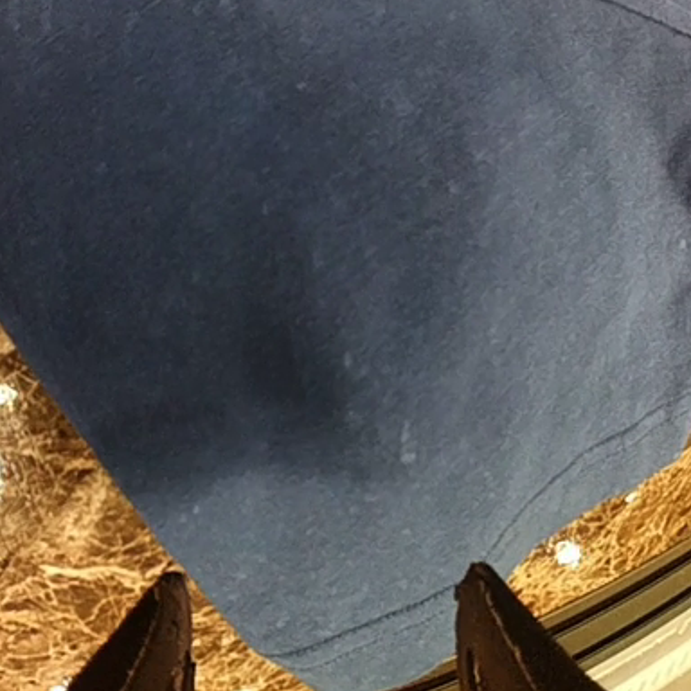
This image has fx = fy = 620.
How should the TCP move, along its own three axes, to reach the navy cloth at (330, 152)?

0.1 centimeters right, 6.0 centimeters up, 5.6 centimeters forward

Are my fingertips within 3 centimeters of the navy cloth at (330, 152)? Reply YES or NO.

NO

